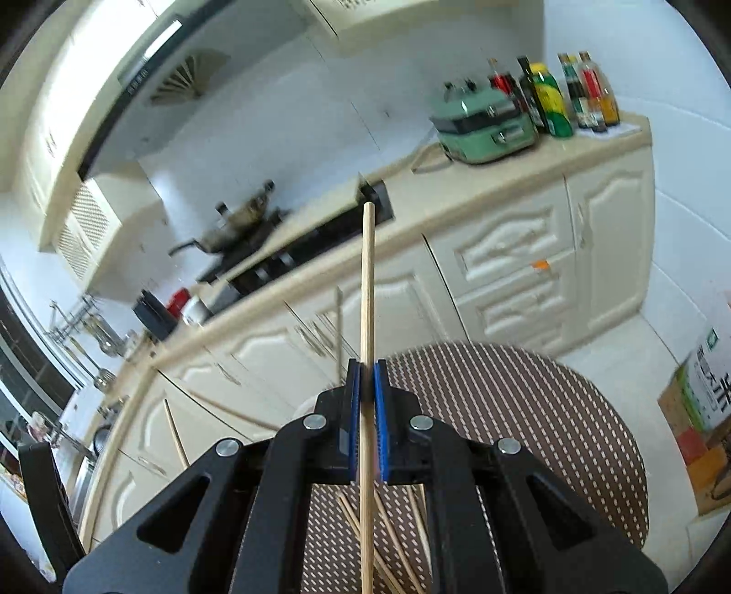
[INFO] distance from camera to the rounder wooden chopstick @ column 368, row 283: 14.1 cm.
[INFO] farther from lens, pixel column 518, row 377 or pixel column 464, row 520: Pixel column 518, row 377.
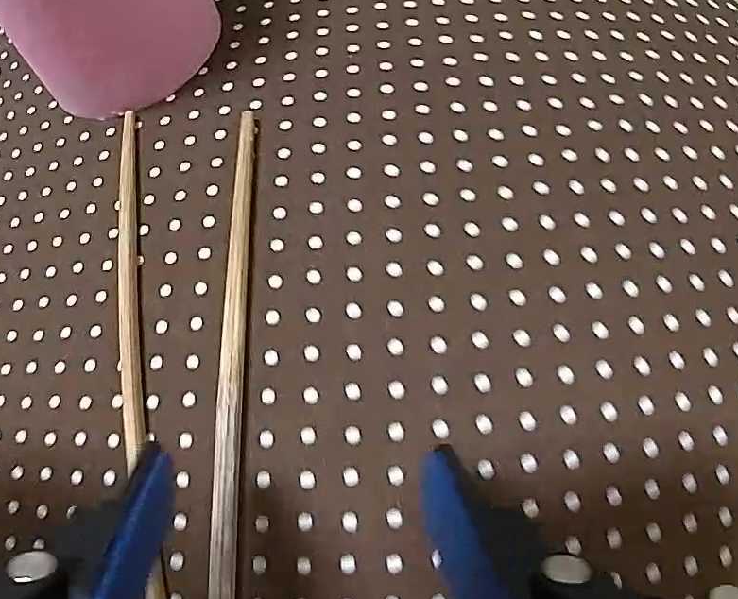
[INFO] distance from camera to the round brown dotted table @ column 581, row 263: 16.5 cm.
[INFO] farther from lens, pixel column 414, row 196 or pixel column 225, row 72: Pixel column 225, row 72.
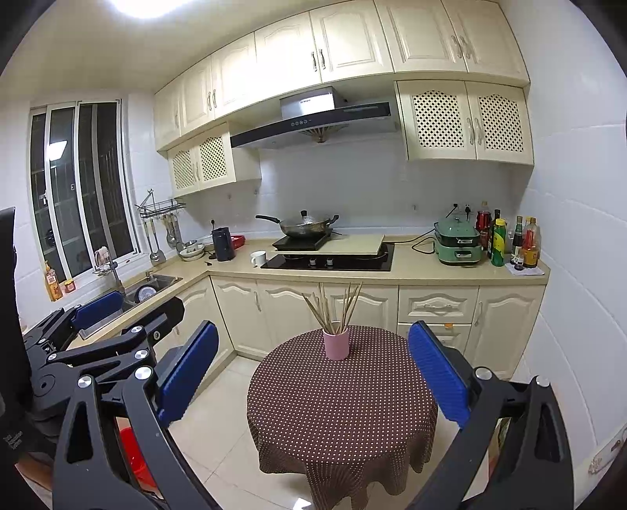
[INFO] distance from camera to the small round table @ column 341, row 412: 53.1 cm.
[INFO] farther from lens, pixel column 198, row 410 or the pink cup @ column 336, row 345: Pixel column 198, row 410.
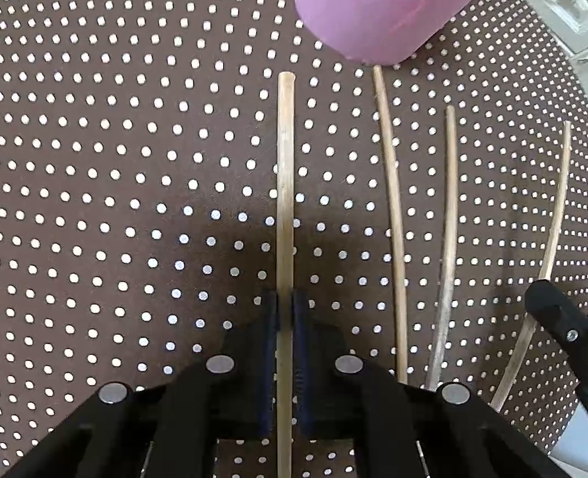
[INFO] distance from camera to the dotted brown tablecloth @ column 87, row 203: 11.7 cm.
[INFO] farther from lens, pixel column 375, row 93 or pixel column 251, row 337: Pixel column 375, row 93.
